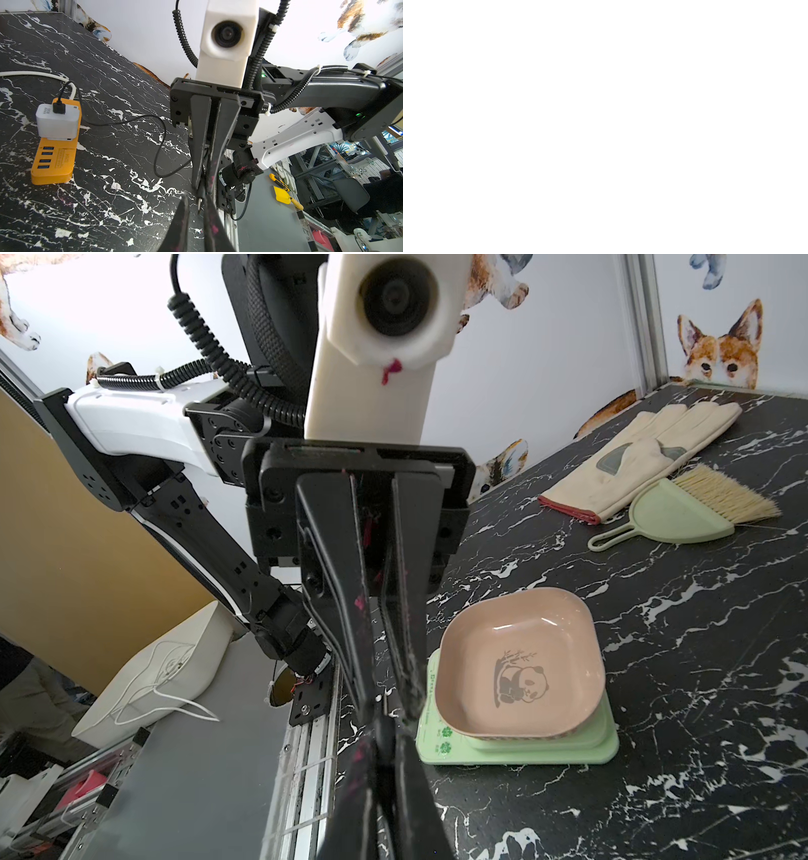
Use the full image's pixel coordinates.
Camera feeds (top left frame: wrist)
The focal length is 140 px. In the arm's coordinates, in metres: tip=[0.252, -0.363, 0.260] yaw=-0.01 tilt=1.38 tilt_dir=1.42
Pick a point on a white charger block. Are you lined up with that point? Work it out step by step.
White charger block: at (58, 122)
Going straight down, the gripper lands at: (197, 202)
Error right in the picture ≈ -0.158 m
Error up in the picture ≈ 0.137 m
Picture right, in the arm's axes = (cos(yaw), sin(yaw)) = (cos(-0.01), sin(-0.01)) = (1.000, -0.010)
Picture up, in the arm's axes = (-sin(yaw), cos(yaw)) = (0.010, 1.000)
Move = error right × picture right + error up × picture up = -0.158 × (1.000, -0.010) + 0.137 × (0.010, 1.000) = (-0.157, 0.139) m
Target = tip + move = (0.252, -0.363) + (-0.157, 0.139) = (0.095, -0.224) m
Length of the move = √((-0.157)² + 0.139²) = 0.210 m
Lined up (within 0.02 m)? 0.210 ≥ 0.02, so no
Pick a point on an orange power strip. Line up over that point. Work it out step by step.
Orange power strip: at (55, 161)
Going straight down, the gripper lands at: (197, 202)
Error right in the picture ≈ -0.137 m
Error up in the picture ≈ 0.101 m
Picture right, in the arm's axes = (cos(yaw), sin(yaw)) = (cos(-0.01), sin(-0.01)) = (1.000, -0.010)
Picture up, in the arm's axes = (-sin(yaw), cos(yaw)) = (0.010, 1.000)
Move = error right × picture right + error up × picture up = -0.137 × (1.000, -0.010) + 0.101 × (0.010, 1.000) = (-0.136, 0.102) m
Target = tip + move = (0.252, -0.363) + (-0.136, 0.102) = (0.116, -0.261) m
Length of the move = √((-0.136)² + 0.102²) = 0.170 m
Lined up already (within 0.02 m)? 0.170 ≥ 0.02, so no
